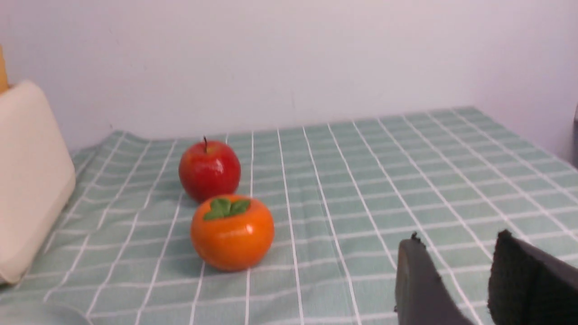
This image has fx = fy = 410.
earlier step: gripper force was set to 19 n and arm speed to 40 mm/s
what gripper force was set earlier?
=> 19 n
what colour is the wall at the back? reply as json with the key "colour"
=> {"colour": "white"}
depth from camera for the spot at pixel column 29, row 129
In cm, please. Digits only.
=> 47.0
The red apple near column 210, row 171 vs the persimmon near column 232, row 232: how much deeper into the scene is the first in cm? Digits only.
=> 12.1
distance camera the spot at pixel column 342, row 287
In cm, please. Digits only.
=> 37.6
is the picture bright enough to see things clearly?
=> yes, it's well lit
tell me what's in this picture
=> a red apple and an orange persimmon-like fruit with a green top sit on a tiled counter, with part of a dark gripper at the lower right.
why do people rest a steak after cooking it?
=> resting helps the meat hold on to more of its juices when you cut it.
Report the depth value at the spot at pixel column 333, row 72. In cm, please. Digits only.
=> 75.5
